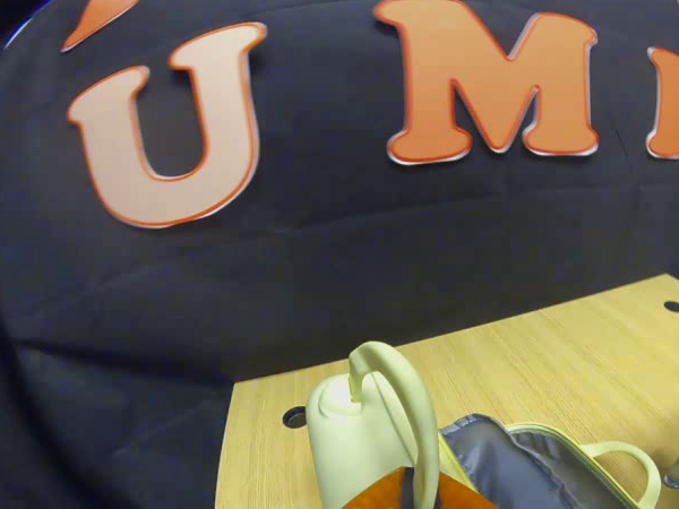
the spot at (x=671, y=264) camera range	529 mm
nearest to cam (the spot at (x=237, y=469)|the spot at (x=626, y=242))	The spot at (x=237, y=469)
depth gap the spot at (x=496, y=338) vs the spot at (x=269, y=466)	162 mm
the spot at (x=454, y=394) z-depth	450 mm
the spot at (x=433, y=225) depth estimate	470 mm
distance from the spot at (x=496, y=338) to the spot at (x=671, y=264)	462 mm
